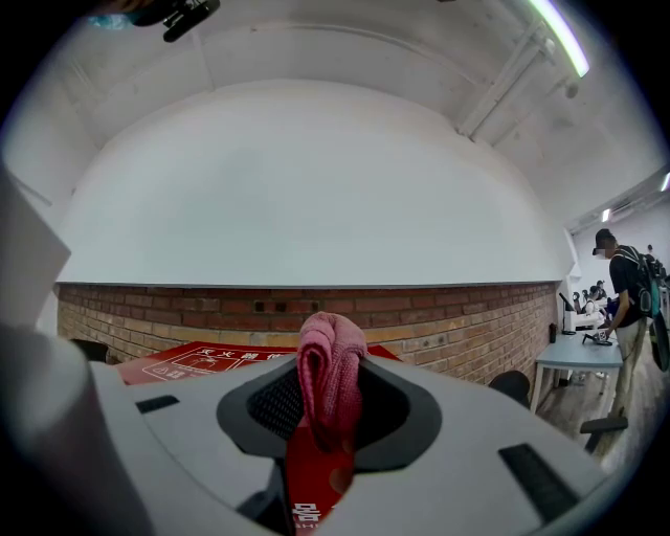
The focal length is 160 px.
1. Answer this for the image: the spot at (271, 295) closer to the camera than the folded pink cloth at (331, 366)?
No.
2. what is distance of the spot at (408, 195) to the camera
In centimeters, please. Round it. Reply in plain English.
The depth of the spot at (408, 195) is 58 centimeters.
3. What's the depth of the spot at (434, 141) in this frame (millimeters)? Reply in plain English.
The distance between the lens and the spot at (434, 141) is 776 millimeters.
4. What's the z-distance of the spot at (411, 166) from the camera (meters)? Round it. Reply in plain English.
The camera is separated from the spot at (411, 166) by 0.64 meters.
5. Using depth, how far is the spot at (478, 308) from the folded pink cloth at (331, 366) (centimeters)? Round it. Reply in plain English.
The Euclidean distance from the spot at (478, 308) to the folded pink cloth at (331, 366) measures 99 centimeters.
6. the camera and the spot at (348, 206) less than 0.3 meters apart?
No.
